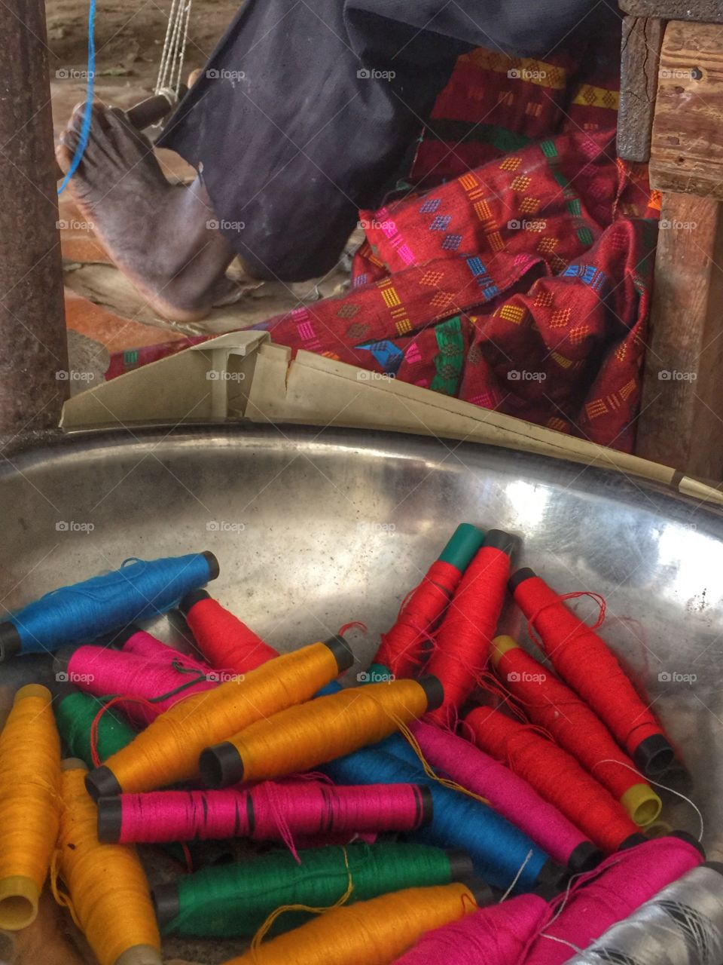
What is the distance between the camera and the point at (205, 393)? Reply in plain English.
Relative to the camera, the point at (205, 393) sits at a depth of 1027 millimetres.
Compute the norm of the vector from the pink thread spool at (263, 813) to the orange thread spool at (216, 718). Reply in plain English.
The vector from the pink thread spool at (263, 813) to the orange thread spool at (216, 718) has a length of 57 millimetres.
distance camera the orange thread spool at (216, 718)
Reply in plain English.
The orange thread spool at (216, 718) is at a depth of 808 millimetres.
For the green thread spool at (298, 883) and the point at (349, 397), whose distance to the camera is larger? Reply in plain English.
Of the green thread spool at (298, 883) and the point at (349, 397), the one with the larger depth is the point at (349, 397).
